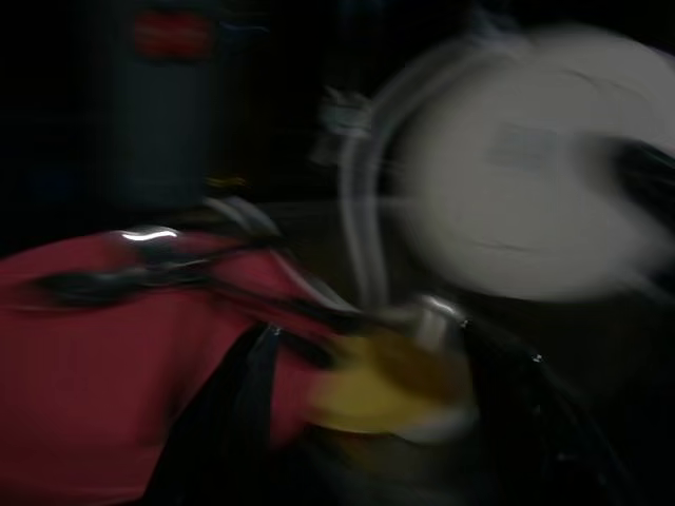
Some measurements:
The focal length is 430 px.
How far off is the spot at (139, 306) from whoever took this picture?
9.9 inches.
Tell me the distance from the viewpoint to the spot at (275, 290).
11.6 inches.
How far is the spot at (158, 467) from me, looking through this camera?
2.7 inches.
Which of these two is further from the camera: the spot at (29, 296), the spot at (226, 215)?
The spot at (226, 215).
Estimate the true distance between the spot at (139, 306) and the spot at (275, 290).
3.4 inches.
